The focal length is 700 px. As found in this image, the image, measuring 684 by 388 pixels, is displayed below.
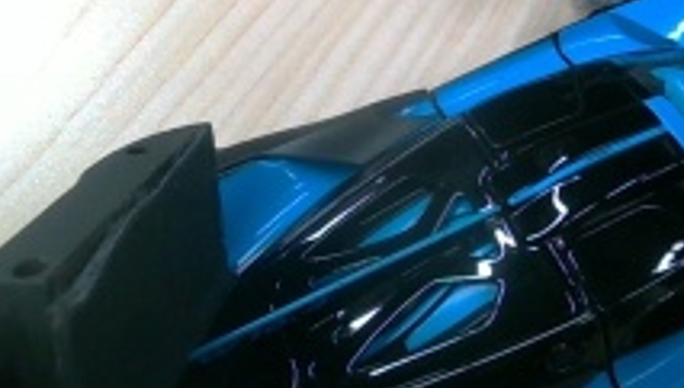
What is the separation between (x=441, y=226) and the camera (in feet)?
0.28

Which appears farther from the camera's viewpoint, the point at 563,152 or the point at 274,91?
the point at 274,91

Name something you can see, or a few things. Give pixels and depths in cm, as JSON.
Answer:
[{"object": "blue toy car", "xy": [528, 264], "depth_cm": 8.2}]

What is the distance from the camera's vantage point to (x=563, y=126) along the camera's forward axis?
92 millimetres

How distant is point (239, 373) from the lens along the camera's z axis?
3.28 inches

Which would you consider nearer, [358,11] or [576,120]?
[576,120]

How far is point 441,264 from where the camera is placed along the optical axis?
8.4 centimetres

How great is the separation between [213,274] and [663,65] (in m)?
0.07

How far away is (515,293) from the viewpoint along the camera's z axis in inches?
3.20

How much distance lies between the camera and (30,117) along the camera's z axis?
0.15 meters

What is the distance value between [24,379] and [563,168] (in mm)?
63

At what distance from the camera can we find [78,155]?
14.8cm

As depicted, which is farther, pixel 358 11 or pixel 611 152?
pixel 358 11

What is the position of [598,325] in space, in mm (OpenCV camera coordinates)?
(30, 15, 80)

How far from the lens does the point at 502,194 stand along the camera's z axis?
0.09 metres

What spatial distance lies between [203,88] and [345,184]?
70mm

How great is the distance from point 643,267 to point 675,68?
0.03 meters

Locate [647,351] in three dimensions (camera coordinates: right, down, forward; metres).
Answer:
(0.040, 0.021, 0.089)
